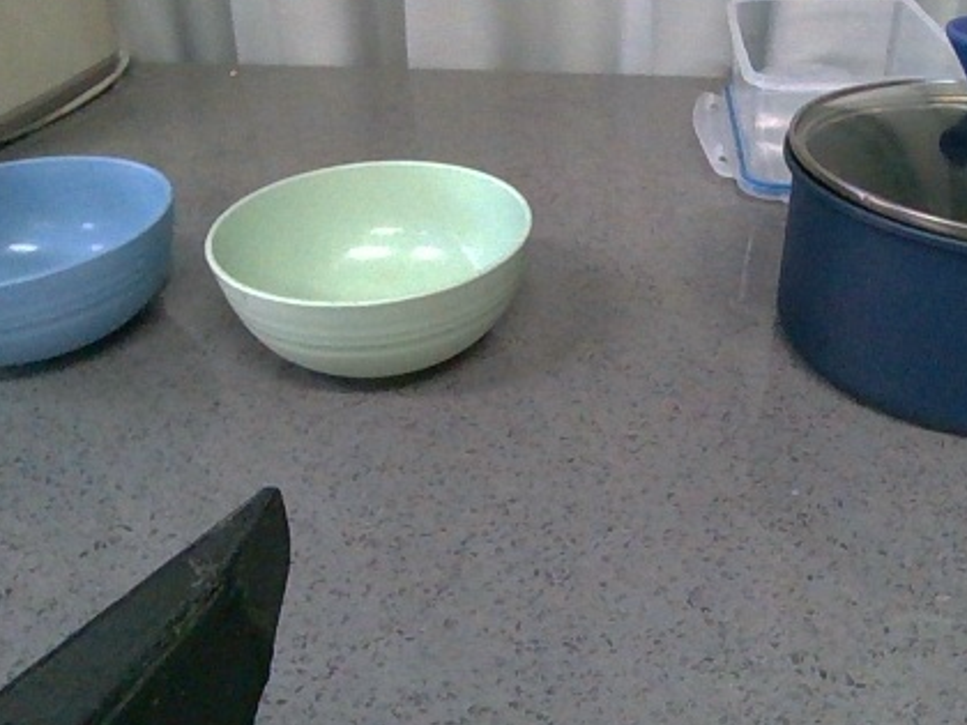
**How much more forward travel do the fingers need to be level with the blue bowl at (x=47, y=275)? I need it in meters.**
~0.235 m

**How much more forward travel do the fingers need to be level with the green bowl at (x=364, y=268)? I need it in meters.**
~0.318 m

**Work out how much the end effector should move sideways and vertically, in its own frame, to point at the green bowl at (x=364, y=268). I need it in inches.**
left by 4.3 in and down by 5.4 in

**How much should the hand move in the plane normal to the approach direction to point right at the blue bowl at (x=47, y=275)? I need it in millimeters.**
left by 212 mm and down by 96 mm

